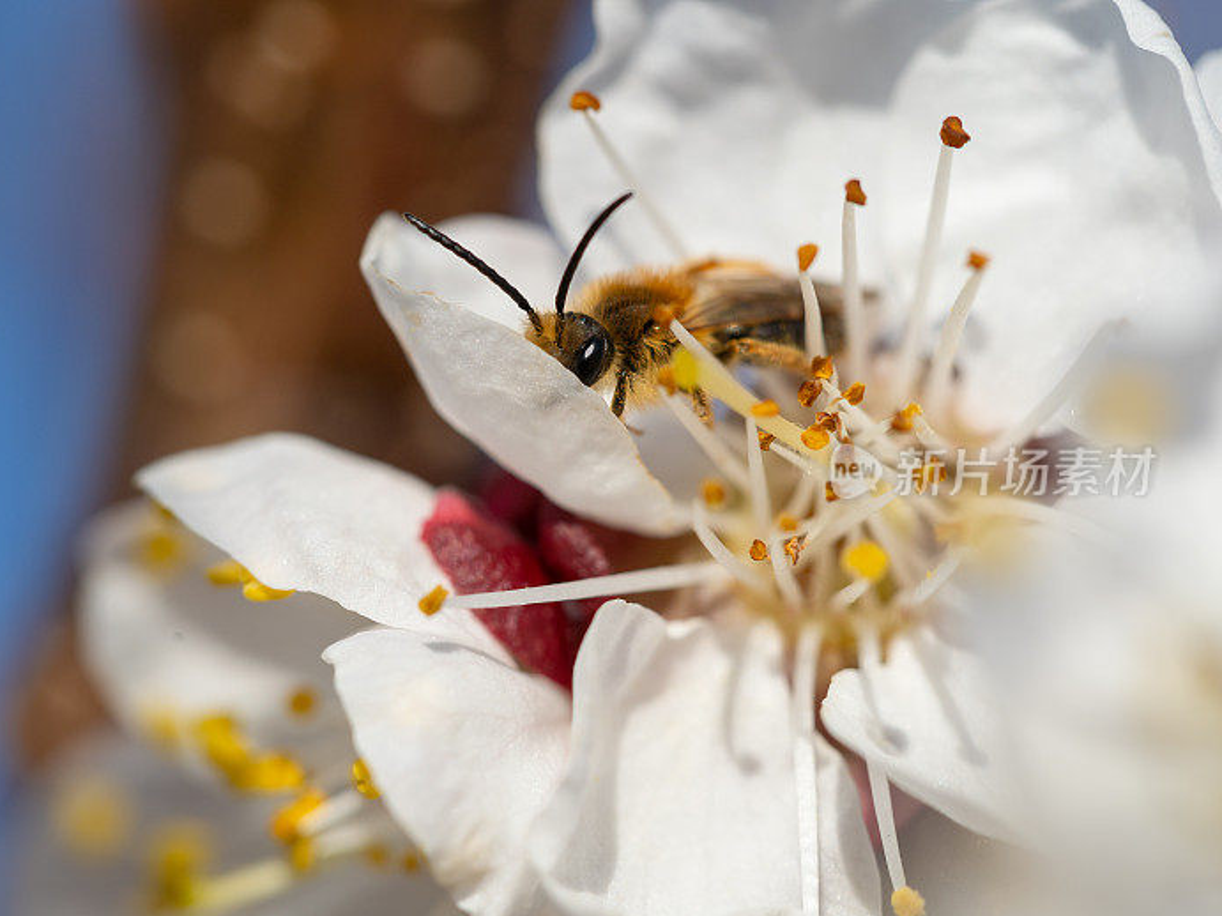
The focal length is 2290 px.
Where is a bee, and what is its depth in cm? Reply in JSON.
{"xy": [646, 312], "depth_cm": 5.9}
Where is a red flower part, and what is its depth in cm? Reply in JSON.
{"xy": [497, 570], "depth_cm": 5.9}
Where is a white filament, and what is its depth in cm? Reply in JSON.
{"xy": [805, 770], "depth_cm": 5.6}
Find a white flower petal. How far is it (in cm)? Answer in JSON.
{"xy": [317, 526], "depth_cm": 5.8}
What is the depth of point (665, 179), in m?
0.066
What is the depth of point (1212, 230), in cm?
5.6
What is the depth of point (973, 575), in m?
0.057
